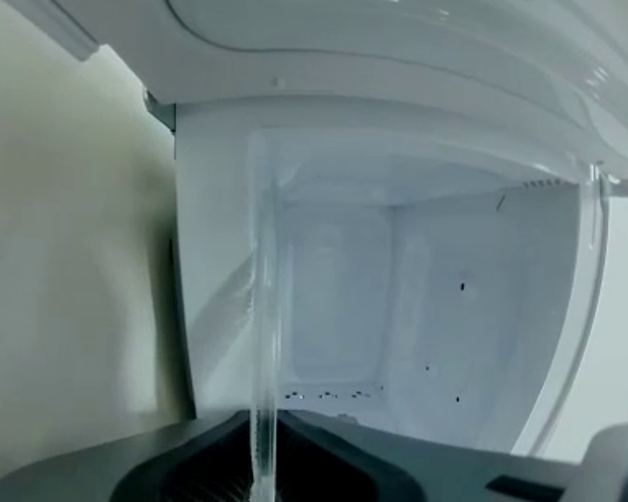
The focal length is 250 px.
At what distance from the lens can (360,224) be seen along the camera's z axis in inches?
14.41

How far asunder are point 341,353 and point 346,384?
0.055 metres

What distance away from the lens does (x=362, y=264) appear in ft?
1.214

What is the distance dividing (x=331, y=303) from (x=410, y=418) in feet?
0.626

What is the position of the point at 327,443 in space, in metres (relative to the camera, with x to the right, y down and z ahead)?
(0.007, 0.062, 0.068)

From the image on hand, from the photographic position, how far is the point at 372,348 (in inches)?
14.85

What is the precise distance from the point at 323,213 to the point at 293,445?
311mm

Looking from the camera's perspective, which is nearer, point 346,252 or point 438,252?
point 438,252

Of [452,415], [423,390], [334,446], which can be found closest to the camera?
[334,446]

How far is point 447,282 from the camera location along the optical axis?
0.244 metres

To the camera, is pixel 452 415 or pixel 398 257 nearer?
pixel 452 415

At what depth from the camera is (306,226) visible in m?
0.362

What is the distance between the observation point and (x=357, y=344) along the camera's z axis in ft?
1.239

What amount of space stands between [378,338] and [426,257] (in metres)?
0.160

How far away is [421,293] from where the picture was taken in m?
0.284

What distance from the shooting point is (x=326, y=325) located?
376 millimetres

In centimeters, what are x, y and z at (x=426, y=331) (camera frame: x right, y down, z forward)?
(12.9, 8.6, 26.6)
